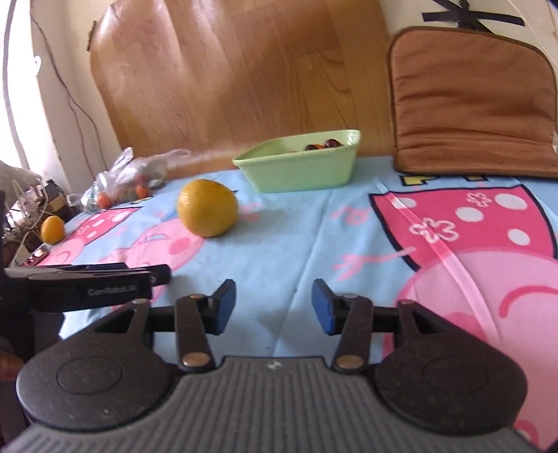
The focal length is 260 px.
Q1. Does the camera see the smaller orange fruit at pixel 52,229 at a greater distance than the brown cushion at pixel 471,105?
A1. Yep

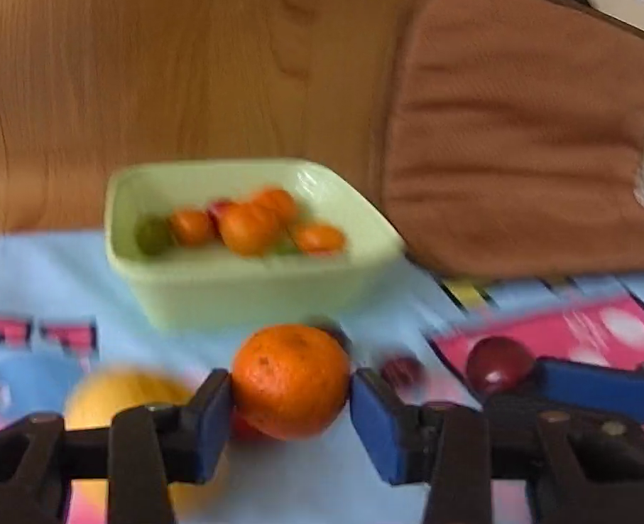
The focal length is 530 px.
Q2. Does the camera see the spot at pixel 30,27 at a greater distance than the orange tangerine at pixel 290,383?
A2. Yep

